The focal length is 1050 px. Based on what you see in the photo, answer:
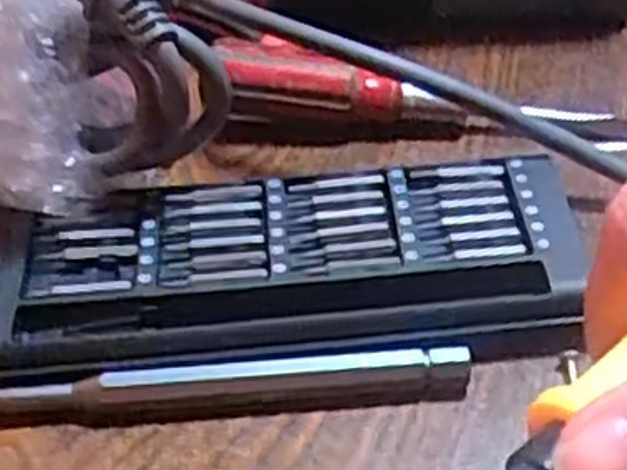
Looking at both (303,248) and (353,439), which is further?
(303,248)

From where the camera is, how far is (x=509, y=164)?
303 mm

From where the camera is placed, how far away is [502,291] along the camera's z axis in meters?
0.273

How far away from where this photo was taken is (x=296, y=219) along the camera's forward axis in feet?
0.962

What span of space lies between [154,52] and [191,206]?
0.046 meters

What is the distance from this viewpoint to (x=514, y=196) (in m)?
0.295

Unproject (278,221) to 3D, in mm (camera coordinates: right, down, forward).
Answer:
(-9, -4, 291)

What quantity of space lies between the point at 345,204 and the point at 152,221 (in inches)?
2.11

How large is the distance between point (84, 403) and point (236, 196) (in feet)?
0.247

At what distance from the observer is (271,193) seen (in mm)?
300

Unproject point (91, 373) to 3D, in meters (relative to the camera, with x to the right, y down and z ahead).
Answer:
(-0.054, 0.034, 0.262)

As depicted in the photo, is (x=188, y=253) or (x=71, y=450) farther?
(x=188, y=253)

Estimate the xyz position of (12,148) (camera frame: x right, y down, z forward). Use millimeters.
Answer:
(-77, -22, 276)

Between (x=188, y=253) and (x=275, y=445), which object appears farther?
(x=188, y=253)

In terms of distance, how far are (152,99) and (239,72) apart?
0.055 meters

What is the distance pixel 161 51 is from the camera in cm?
27.4

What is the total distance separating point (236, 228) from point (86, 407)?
6.4cm

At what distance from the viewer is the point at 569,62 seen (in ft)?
1.210

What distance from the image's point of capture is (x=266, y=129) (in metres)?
0.337

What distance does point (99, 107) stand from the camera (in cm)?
32.0

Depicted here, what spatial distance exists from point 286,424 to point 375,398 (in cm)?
2.3
